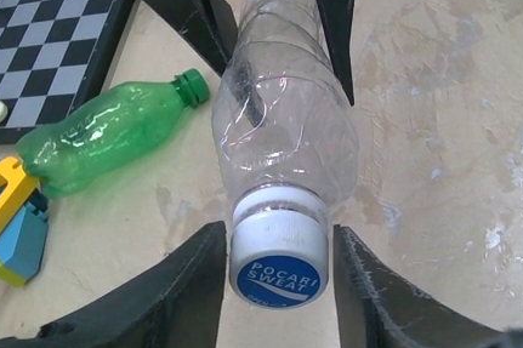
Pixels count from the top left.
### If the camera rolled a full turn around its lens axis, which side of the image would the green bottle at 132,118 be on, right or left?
Left

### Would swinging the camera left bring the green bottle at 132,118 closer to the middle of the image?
Yes

